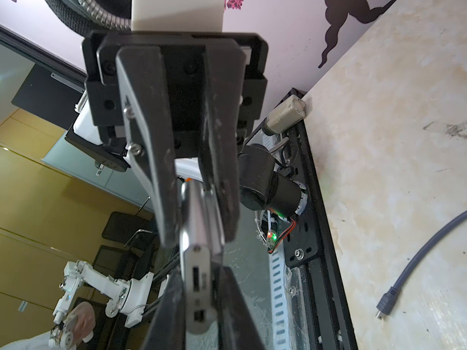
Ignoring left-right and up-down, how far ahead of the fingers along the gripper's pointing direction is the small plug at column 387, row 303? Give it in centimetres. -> Around 10.3 cm
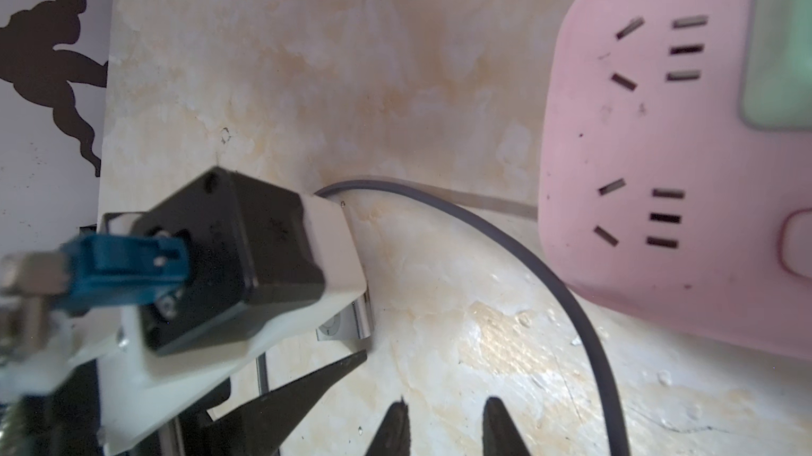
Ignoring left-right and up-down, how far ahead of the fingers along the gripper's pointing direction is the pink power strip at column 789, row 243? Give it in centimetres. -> Around 0.9 cm
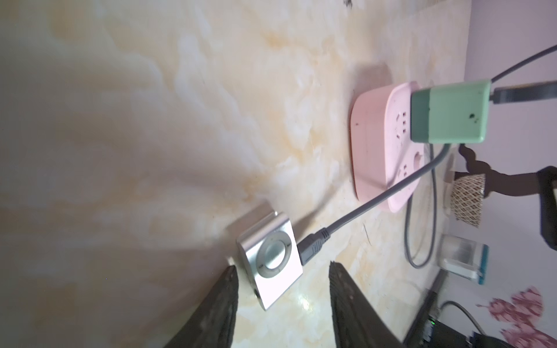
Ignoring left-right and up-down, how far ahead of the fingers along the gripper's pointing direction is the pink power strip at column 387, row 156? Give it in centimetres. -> Around 6.8 cm
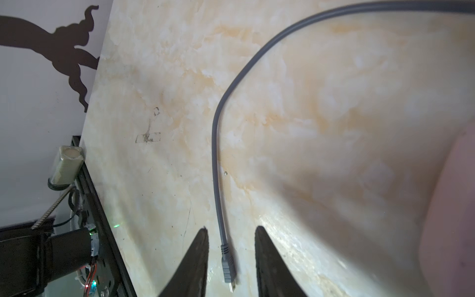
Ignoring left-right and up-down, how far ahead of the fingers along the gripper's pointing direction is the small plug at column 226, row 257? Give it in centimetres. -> Around 2.6 cm
